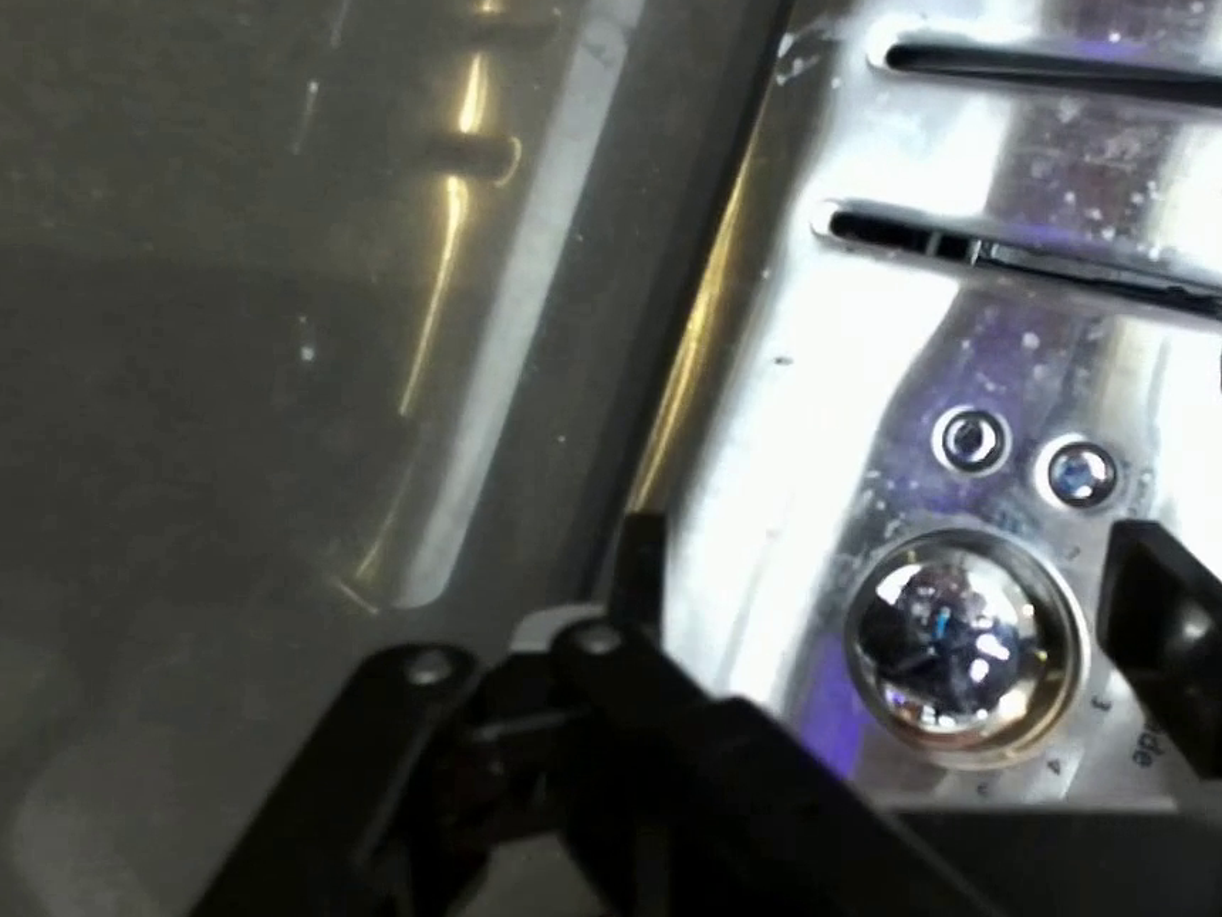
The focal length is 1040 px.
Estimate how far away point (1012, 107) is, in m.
0.19
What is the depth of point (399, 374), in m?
0.20
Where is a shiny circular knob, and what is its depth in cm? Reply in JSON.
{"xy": [966, 641], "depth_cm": 17.6}
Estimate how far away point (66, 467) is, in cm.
16.0
